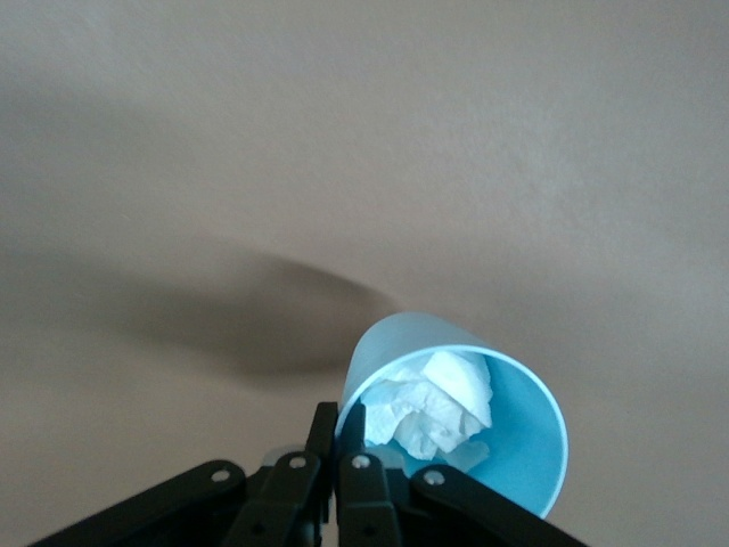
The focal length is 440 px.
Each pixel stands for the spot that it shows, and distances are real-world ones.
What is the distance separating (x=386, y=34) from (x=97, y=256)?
17.9 centimetres

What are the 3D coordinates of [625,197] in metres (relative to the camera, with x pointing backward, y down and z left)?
(-0.253, -0.047, -0.149)

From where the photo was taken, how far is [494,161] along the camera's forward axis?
235 millimetres

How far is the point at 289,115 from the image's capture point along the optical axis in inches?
8.39

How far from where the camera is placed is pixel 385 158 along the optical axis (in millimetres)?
226

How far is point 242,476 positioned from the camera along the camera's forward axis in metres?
0.112

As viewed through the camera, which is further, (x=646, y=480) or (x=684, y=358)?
(x=646, y=480)

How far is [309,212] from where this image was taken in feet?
0.749

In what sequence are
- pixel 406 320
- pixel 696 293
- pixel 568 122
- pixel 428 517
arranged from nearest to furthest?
1. pixel 428 517
2. pixel 406 320
3. pixel 568 122
4. pixel 696 293

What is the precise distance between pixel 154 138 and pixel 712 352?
0.364 meters

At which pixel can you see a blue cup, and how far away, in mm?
(522, 439), 165 mm

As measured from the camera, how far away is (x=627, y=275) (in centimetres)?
26.8

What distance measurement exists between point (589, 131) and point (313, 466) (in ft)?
0.731

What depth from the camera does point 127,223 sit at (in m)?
0.216

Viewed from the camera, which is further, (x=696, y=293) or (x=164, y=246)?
(x=696, y=293)

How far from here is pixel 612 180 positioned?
24.8cm

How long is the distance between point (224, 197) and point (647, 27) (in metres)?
0.234

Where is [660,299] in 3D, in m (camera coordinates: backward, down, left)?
(-0.277, 0.013, -0.185)
